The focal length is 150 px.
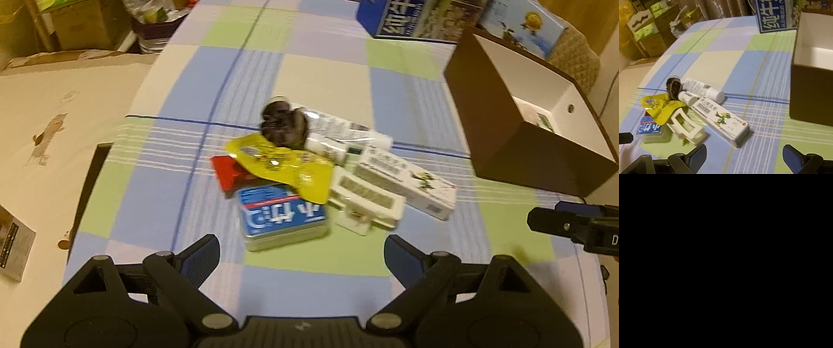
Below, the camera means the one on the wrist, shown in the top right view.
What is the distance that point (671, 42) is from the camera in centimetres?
121.7

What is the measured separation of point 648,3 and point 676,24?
796 millimetres

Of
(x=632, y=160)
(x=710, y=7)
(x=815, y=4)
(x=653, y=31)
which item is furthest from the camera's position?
(x=710, y=7)

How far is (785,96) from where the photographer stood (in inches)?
11.12

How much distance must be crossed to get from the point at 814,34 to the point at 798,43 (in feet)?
0.433

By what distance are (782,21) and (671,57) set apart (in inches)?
15.99

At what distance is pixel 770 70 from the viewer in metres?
0.345

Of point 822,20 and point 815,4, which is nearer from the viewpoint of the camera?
point 822,20

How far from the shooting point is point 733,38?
503mm

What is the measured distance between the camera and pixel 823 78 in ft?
0.512

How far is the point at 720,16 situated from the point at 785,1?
54.74 inches

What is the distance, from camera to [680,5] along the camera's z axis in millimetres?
1590

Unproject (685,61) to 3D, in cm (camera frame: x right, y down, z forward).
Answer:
(-13.1, -8.5, 48.8)

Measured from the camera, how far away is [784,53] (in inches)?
14.81

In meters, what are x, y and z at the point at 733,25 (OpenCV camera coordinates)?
(0.024, -0.246, 0.584)

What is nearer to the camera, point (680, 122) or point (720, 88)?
point (680, 122)

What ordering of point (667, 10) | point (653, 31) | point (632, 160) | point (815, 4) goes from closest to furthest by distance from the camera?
point (632, 160) → point (815, 4) → point (653, 31) → point (667, 10)

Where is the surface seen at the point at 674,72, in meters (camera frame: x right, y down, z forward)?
(-0.162, -0.047, 0.462)

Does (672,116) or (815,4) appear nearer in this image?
(672,116)

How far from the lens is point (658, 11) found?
125.1cm

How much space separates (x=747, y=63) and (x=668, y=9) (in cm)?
114.5

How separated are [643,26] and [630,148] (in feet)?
4.035

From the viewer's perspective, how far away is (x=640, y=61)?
4.440 ft
